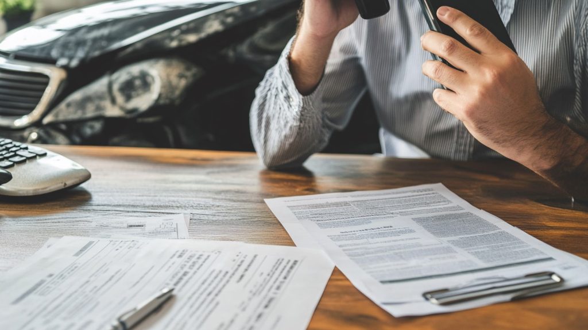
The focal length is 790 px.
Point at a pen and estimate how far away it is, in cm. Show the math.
Pixel: (142, 310)
Endpoints: (112, 329), (173, 290)
Size in the image = √((173 − 112)² + (329 − 290)²) = 72 px
True size ≈ 6.6 cm
Depth = focal length × true size / size in the image = 790 × 6.6 / 72 = 72.4 cm
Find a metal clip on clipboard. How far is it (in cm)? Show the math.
Pixel: (496, 288)
Endpoints: (426, 299), (563, 279)
Size in the image = √((563 − 426)² + (299 − 279)²) = 138 px
True size ≈ 13.5 cm
Depth = focal length × true size / size in the image = 790 × 13.5 / 138 = 77.3 cm
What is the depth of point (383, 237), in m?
0.881
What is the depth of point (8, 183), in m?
0.995
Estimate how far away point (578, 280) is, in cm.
79.2
